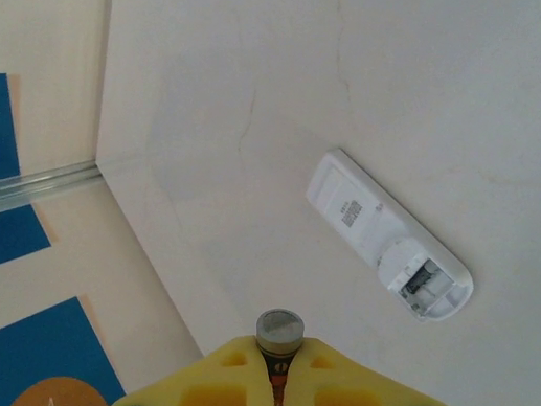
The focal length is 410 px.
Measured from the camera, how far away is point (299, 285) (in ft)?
1.383

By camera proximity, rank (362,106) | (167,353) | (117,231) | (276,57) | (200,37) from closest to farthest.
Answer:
(362,106) < (276,57) < (200,37) < (167,353) < (117,231)

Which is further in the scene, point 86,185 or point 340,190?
point 86,185

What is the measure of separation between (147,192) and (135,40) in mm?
232

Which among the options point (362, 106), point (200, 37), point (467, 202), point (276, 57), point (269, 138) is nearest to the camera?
point (467, 202)

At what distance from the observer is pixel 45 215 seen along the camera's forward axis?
0.791 metres

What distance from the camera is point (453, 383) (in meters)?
0.309

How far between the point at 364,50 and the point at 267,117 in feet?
0.398

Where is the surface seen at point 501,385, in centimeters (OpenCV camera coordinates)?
(16.1, 12.7, 27.8)

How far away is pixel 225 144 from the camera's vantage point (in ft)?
1.462

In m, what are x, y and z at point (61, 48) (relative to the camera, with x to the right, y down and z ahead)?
(-0.298, -0.220, 0.592)

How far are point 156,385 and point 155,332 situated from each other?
737 mm

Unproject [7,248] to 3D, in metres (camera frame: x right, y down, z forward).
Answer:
(-0.469, 0.081, 0.731)

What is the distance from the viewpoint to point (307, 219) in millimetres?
381

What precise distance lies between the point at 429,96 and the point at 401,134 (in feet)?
0.105

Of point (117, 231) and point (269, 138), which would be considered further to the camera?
point (117, 231)

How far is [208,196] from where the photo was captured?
50.9 cm

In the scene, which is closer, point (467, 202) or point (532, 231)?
point (532, 231)

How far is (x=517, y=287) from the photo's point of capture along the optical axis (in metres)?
0.249

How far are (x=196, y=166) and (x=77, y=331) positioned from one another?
1.332 feet

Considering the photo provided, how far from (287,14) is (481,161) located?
0.186 m

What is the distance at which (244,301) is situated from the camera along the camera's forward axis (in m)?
0.526

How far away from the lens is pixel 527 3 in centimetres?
20.3
